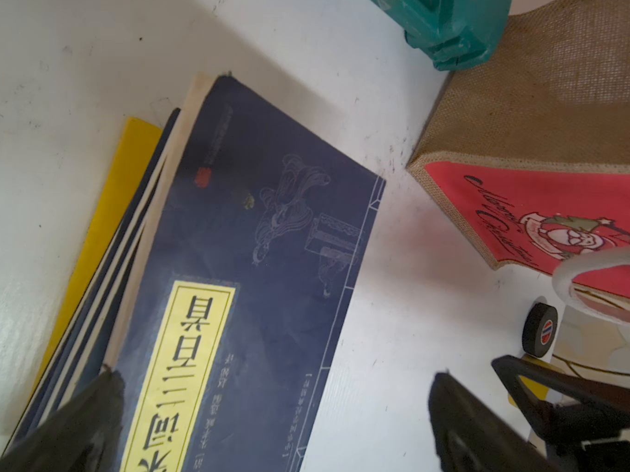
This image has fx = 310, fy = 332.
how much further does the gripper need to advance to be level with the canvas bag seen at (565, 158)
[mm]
149 mm

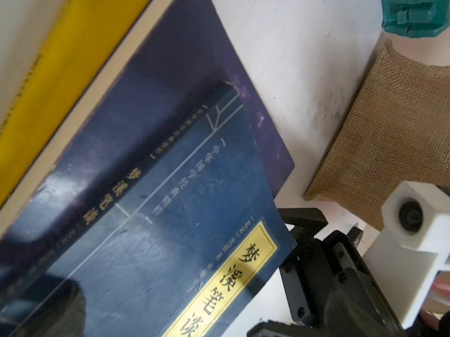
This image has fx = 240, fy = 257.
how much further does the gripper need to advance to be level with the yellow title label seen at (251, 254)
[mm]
58 mm

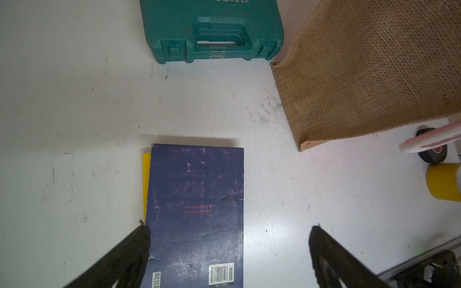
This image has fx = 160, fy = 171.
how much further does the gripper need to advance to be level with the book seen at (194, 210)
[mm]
110 mm

